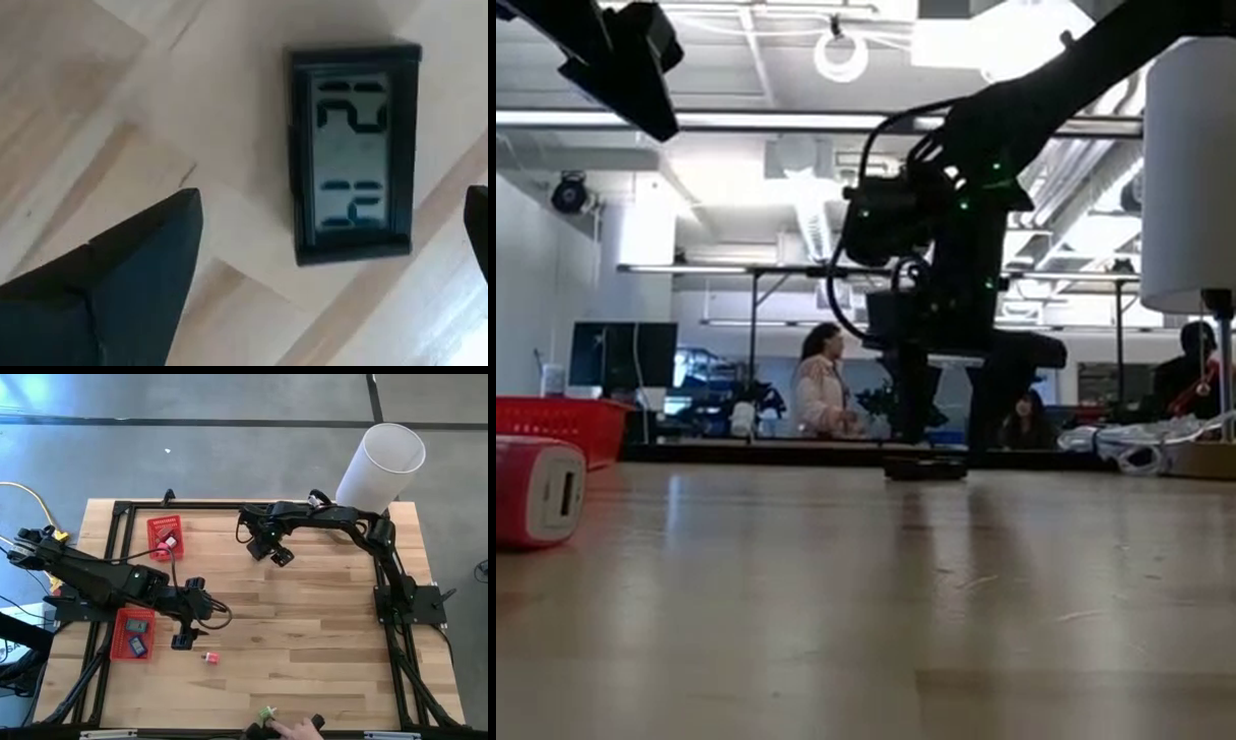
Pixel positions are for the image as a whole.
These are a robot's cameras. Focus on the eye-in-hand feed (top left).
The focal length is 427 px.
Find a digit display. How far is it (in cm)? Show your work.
Position in the image: (353, 154)
Opposite edges: (353, 46), (359, 260)
Size in the image = √((359 - 353)² + (260 - 46)²) = 214 px
Physical size ≈ 6.0 cm
Depth = focal length × physical size / size in the image = 427 × 6.0 / 214 = 12.0 cm
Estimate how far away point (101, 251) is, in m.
0.07
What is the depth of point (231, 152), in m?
0.12
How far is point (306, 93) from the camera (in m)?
0.11
